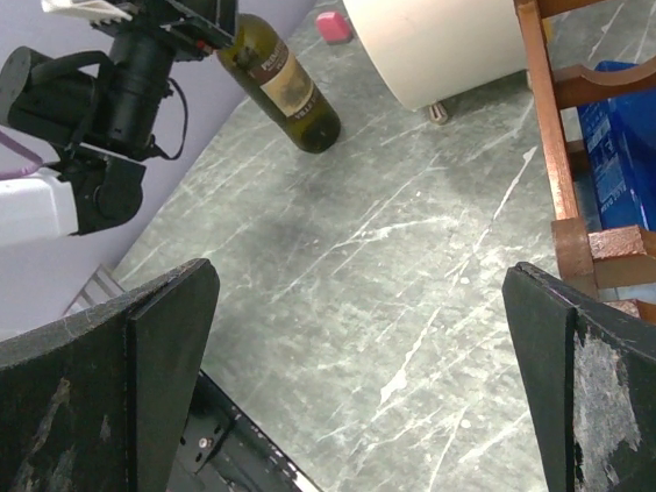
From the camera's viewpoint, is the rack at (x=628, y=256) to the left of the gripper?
no
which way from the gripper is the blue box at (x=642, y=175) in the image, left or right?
right
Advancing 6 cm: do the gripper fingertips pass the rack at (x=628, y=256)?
yes
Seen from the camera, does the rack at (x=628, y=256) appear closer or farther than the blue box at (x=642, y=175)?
closer
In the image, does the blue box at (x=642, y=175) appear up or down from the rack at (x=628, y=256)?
up
